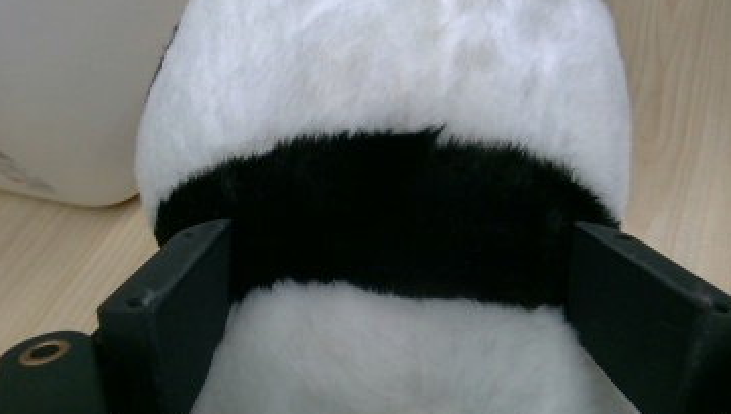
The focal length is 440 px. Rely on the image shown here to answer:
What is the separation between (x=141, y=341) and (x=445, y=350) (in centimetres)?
5.9

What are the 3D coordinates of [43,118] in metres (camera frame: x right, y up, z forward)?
(-0.133, 0.037, 0.179)

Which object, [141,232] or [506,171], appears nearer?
[506,171]

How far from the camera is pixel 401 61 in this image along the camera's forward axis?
9.3cm

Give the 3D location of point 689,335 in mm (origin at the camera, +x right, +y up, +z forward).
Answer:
(48, -19, 65)

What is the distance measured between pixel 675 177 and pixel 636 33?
0.331 feet

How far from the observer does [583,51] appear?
0.326 ft

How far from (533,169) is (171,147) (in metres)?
0.084

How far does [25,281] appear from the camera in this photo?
0.225 m

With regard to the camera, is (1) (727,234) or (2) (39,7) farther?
(1) (727,234)

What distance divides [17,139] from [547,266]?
20.8cm

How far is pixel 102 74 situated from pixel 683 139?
10.72 inches

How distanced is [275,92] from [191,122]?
23 mm

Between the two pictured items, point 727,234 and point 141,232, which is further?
point 141,232

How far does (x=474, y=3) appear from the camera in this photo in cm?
9.5

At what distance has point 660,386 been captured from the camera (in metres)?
0.069

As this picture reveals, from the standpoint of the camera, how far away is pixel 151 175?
4.49 inches

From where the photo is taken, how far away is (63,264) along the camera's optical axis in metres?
0.227

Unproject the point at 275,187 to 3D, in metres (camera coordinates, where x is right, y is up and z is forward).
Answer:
(-0.020, 0.004, 0.096)

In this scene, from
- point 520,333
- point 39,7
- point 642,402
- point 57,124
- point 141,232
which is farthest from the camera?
point 141,232

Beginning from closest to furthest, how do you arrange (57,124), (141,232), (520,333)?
1. (520,333)
2. (57,124)
3. (141,232)

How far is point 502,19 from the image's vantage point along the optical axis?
95mm

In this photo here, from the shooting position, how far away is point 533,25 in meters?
0.096
